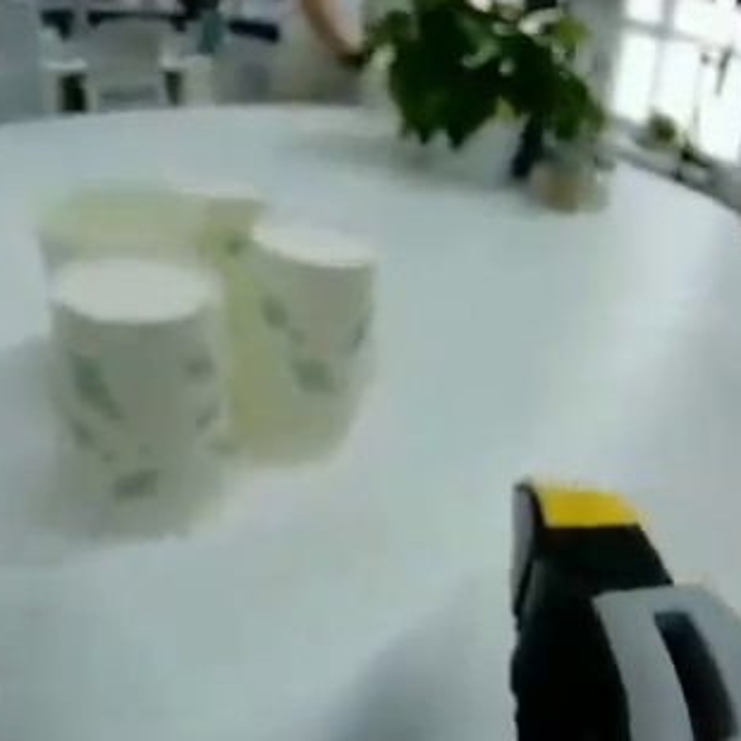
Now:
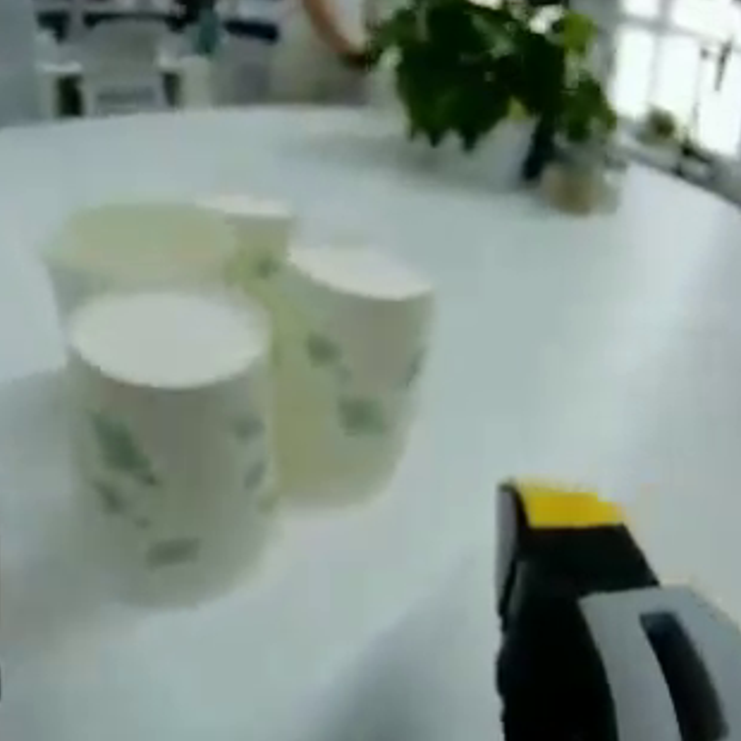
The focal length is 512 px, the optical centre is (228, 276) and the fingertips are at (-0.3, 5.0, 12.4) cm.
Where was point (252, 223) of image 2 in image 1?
[224, 204]
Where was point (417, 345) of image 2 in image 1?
[361, 311]
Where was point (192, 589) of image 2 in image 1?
[155, 527]
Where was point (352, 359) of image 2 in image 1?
[303, 323]
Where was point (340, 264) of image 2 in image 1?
[300, 238]
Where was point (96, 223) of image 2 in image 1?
[87, 203]
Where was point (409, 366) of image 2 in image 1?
[356, 331]
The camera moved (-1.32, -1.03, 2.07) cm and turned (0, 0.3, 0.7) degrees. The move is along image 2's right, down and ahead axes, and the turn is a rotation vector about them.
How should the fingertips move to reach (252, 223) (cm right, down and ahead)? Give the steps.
Same point in image 1: (224, 204)
Lens distortion: small
Corrected for the turn = (224, 204) rotated by (0, -0.3, -0.7) degrees = (220, 204)
Shift in x = 220 − 252 = -32 px
Pixels from centre = 220 − 228 = -8 px
Depth = (focal length × move right − pixels from centre × move ahead) / shift = (512 × (-1.32) − (-8) × 2.07) / (-32) = (-675.84 − (-16.56)) / (-32) = -659.28 / (-32) = 20.6 cm
Right of the camera = (x − centre x) × depth / focal length = (252 − 228) × 20.6 / 512 = 1.0 cm
Down from the camera = (y − centre y) × depth / focal length = (223 − 276) × 20.6 / 512 = -2.1 cm
Offset = (right, down, depth) − fingertips = (1.0, -2.1, 20.6) − (-0.3, 5.0, 12.4) = (1.3, -7.1, 8.2) cm
Between the fingers? no
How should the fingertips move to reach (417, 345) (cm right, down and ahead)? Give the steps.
Same point in image 1: (361, 311)
Lens distortion: too large to triangulate
Depth by eye ≈ 16.1 cm
Right of the camera ≈ 6.3 cm
Down from the camera ≈ 2.3 cm
Offset = (right, down, depth) − fingertips = (6.3, 2.3, 16.1) − (-0.3, 5.0, 12.4) = (6.6, -2.7, 3.7) cm
Between the fingers? no
